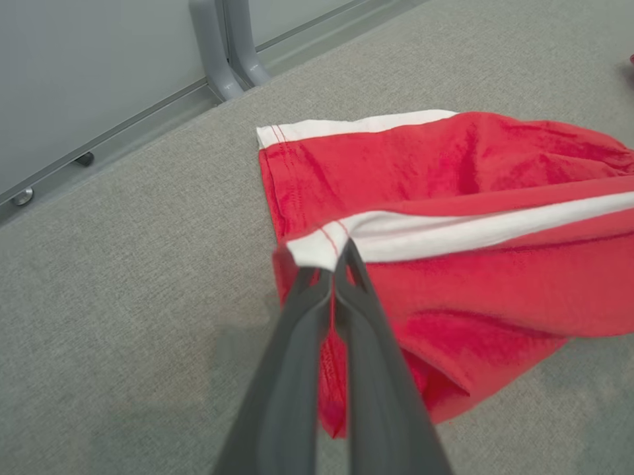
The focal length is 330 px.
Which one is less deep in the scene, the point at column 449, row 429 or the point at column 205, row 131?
The point at column 449, row 429 is the nearer one.
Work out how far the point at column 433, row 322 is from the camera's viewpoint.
About 17.5 cm.
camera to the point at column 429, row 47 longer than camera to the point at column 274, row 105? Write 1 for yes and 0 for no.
1
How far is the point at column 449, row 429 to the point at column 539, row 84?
Roughly 27.2 cm.
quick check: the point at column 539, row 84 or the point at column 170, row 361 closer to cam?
The point at column 170, row 361 is closest.
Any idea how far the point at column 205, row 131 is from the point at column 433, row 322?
Straight line: 17.9 cm.
